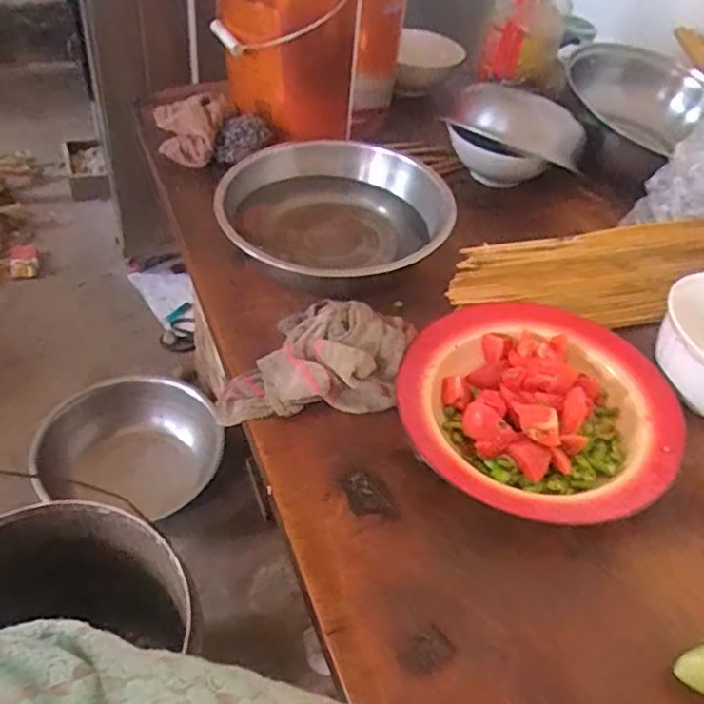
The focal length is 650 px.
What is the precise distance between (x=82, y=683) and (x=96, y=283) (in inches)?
50.30

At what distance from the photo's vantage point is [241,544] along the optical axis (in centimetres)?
114.2

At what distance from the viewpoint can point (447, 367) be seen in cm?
58.8

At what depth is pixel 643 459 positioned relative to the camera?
52.1 cm

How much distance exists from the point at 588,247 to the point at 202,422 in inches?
31.13

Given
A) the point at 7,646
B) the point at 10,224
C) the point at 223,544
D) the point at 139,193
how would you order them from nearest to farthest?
the point at 7,646
the point at 223,544
the point at 139,193
the point at 10,224

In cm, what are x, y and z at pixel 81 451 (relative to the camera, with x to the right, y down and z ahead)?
(-51.0, 18.7, 123.2)

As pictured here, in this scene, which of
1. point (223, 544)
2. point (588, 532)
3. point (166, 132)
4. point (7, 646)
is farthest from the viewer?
point (223, 544)

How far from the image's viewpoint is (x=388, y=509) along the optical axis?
1.666 feet

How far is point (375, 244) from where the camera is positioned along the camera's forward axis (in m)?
0.69

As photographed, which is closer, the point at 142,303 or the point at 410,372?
the point at 410,372

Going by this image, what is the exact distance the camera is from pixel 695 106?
866 mm

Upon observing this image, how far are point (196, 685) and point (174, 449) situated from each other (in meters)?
0.98

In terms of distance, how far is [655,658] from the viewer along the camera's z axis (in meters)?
0.43

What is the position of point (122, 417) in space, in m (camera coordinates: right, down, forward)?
(-0.427, 0.121, 1.215)

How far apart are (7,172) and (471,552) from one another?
1.51 metres

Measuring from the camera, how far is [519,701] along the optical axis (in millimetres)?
410

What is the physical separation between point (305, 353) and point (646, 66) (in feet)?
2.09

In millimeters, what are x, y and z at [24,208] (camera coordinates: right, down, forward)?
(-758, -331, 1511)

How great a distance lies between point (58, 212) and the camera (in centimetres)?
153.8

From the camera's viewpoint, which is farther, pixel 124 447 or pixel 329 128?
pixel 124 447

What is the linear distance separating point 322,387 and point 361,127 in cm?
44.4
